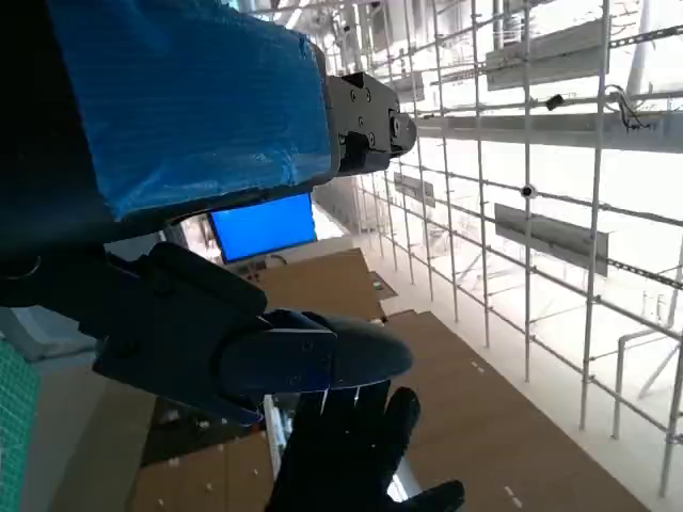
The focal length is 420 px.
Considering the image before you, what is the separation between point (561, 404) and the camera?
8.586 feet

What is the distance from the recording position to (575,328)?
2.807m

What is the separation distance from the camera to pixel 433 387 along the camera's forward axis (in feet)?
8.520

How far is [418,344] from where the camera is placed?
3062 millimetres

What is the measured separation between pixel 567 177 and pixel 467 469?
6.074 feet

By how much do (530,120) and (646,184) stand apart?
85.0cm

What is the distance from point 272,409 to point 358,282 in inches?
45.75

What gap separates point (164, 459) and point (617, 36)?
3387mm

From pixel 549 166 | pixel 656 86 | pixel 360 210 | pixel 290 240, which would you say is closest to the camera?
pixel 290 240

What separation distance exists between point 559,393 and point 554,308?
595mm

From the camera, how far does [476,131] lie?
3.309 m

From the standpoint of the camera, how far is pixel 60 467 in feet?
5.700

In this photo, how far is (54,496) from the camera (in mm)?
1659

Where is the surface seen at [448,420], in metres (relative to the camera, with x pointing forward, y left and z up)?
(2.322, -0.605, -0.904)

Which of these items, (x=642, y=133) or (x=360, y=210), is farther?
(x=360, y=210)

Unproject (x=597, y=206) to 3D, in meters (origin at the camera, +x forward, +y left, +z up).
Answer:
(2.459, -1.522, 0.310)

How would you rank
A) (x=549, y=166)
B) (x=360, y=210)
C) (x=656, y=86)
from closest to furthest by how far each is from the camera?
(x=656, y=86) < (x=549, y=166) < (x=360, y=210)

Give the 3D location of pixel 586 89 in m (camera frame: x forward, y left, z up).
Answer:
(2.332, -1.386, 0.955)

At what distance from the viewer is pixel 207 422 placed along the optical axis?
2800 mm

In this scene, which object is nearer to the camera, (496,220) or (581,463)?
(581,463)

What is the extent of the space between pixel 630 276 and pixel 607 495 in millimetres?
1209

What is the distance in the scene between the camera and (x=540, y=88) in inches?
103.15

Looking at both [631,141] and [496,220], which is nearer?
[631,141]
